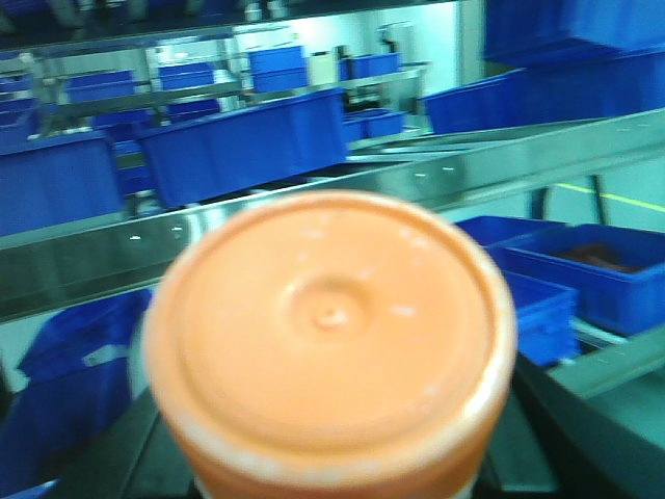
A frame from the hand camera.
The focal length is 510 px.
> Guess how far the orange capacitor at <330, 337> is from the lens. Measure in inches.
It's about 3.1 inches away.
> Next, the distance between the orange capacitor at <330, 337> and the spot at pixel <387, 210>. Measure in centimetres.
Looks like 2.6 centimetres.
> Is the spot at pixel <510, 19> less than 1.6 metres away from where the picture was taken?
Yes
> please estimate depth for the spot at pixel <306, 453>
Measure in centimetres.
Roughly 6.7 centimetres from the viewpoint.
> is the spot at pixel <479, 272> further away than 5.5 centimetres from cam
Yes
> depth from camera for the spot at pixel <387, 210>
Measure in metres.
It's about 0.091 metres away.
